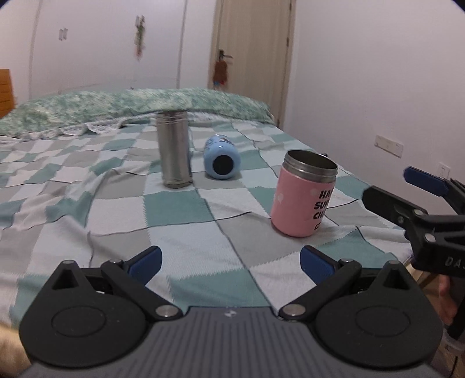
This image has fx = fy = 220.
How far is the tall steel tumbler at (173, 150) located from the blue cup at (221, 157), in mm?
approx. 100 millimetres
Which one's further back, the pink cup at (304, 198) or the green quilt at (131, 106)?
the green quilt
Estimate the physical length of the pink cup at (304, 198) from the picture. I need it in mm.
approx. 124 millimetres
